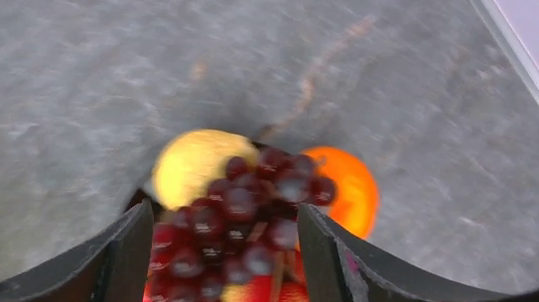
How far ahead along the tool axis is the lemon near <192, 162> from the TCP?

About 110 mm, forward only.

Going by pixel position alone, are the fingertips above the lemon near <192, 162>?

No.

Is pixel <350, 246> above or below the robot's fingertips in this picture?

In the picture, pixel <350, 246> is below the robot's fingertips.

